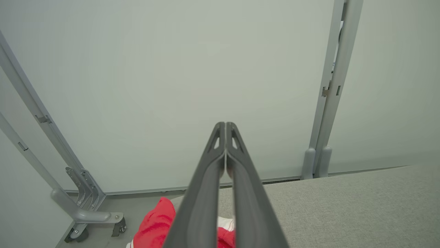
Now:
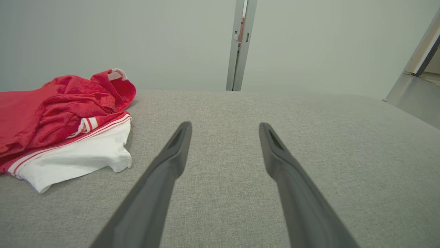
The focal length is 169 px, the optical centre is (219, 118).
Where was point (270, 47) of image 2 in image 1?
[369, 96]
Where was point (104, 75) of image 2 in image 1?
[226, 239]
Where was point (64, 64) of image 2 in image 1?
[142, 143]
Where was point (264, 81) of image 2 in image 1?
[359, 133]
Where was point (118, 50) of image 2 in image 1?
[193, 125]
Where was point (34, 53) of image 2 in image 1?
[115, 137]
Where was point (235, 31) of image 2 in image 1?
[324, 87]
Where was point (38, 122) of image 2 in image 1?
out of view
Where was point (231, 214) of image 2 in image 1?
out of view
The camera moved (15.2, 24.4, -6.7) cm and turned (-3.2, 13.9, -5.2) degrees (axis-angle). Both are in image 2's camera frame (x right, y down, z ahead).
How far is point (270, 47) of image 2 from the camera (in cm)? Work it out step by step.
In image 1: (369, 96)
Lens distortion: too large to triangulate
Depth by eye ≈ 74.5 cm
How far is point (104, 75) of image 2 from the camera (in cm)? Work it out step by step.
In image 1: (226, 239)
Lens distortion: small
With the camera's turn undone = (226, 239) rotated by (3.2, -13.9, 5.2) degrees = (174, 227)
Shift in y = 227 - 75 = 152 px
Pixels from centre = 227 - 118 = 109 px
Depth = (focal length * move down - pixels from centre * move ahead) / shift = (169 * 24.4 - 109 * (-6.7)) / 152 = (4123.6 - (-730.3)) / 152 = 4853.9 / 152 = 31.9 cm
